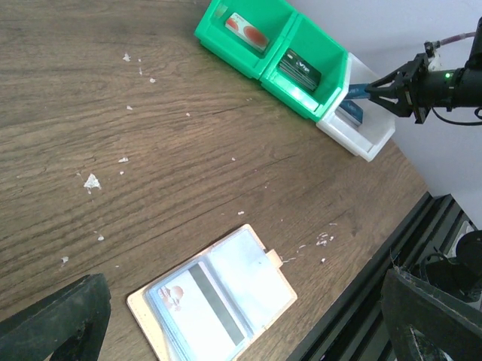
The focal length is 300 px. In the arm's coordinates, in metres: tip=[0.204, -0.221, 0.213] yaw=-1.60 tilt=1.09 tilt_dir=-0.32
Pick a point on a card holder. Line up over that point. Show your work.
Card holder: pixel (267, 263)
Spot straight below the gripper: (129, 342)
Offset right in the image ≈ 0.132 m
Offset up in the image ≈ 0.084 m
Image right, in the arm's axes = (cos(yaw), sin(yaw)) = (cos(-1.60), sin(-1.60)) = (-0.029, -1.000)
Image up, in the arm's axes = (-sin(yaw), cos(yaw)) = (1.000, -0.029)
Move = offset right · image right + offset up · image up = 0.132 · (-0.029, -1.000) + 0.084 · (1.000, -0.029) = (0.080, -0.134) m
New position = tip + move = (0.204, -0.221) + (0.080, -0.134) = (0.284, -0.355) m
Length of the move = √(0.080² + (-0.134)²) = 0.156 m
Lined up already (within 0.02 m)? 0.156 ≥ 0.02, so no
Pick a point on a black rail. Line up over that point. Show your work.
Black rail: pixel (354, 316)
Spot straight below the gripper: (129, 342)
Offset right in the image ≈ 0.272 m
Offset up in the image ≈ 0.040 m
Image right, in the arm's axes = (cos(yaw), sin(yaw)) = (cos(-1.60), sin(-1.60)) = (-0.029, -1.000)
Image up, in the arm's axes = (-sin(yaw), cos(yaw)) = (1.000, -0.029)
Move = offset right · image right + offset up · image up = 0.272 · (-0.029, -1.000) + 0.040 · (1.000, -0.029) = (0.032, -0.273) m
New position = tip + move = (0.204, -0.221) + (0.032, -0.273) = (0.236, -0.494) m
Length of the move = √(0.032² + (-0.273)²) = 0.275 m
Lined up already (within 0.02 m)? 0.275 ≥ 0.02, so no
